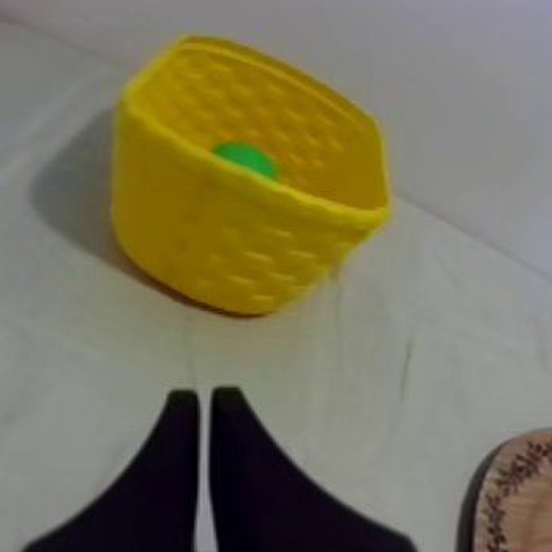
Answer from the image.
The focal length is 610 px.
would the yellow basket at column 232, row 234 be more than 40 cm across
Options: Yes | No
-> No
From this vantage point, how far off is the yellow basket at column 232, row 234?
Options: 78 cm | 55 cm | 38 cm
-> 38 cm
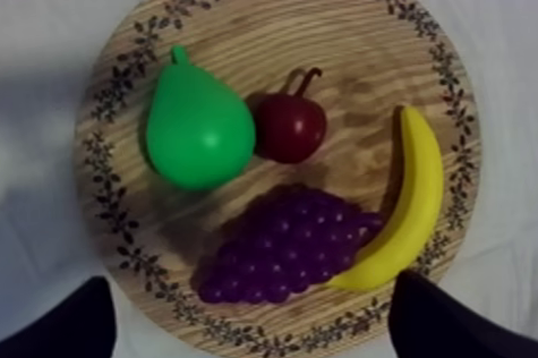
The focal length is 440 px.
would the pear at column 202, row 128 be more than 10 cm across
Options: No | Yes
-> No
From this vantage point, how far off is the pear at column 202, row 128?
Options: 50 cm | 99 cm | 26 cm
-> 26 cm
